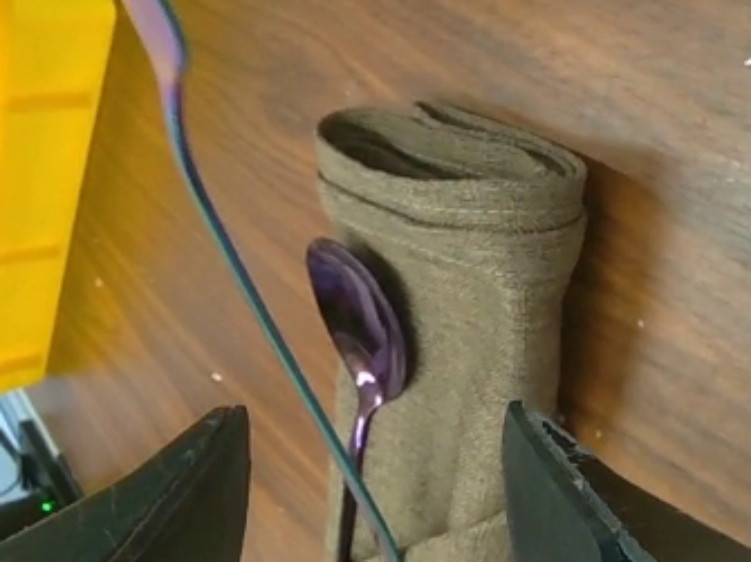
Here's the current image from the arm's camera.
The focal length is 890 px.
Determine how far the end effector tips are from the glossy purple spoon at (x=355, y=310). 8.9 cm.
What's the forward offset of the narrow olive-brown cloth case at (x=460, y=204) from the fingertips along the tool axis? 5.7 cm.
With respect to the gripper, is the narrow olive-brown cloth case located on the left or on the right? Right.
